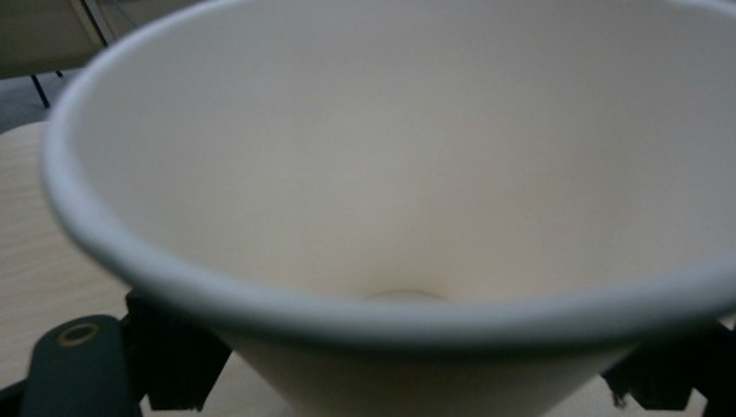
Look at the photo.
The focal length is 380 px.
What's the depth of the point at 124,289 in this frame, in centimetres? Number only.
16.3
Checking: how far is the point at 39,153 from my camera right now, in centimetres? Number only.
25.1
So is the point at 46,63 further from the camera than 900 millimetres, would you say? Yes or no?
Yes.
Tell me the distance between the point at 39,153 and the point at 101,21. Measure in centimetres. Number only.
127.0
